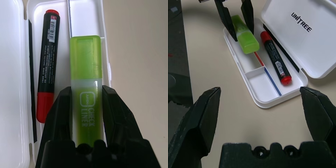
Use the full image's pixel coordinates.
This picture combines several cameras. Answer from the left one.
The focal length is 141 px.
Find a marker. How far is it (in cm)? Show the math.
Location: (46, 67)
Edge pixels: (43, 122), (52, 9)
Size in the image = √((52 − 43)² + (122 − 9)²) = 113 px
Real size ≈ 12.4 cm
Depth = focal length × real size ÷ size in the image = 141 × 12.4 ÷ 113 = 15.5 cm
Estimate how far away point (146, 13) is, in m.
0.166
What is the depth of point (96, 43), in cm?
10.7
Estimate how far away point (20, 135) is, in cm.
14.3
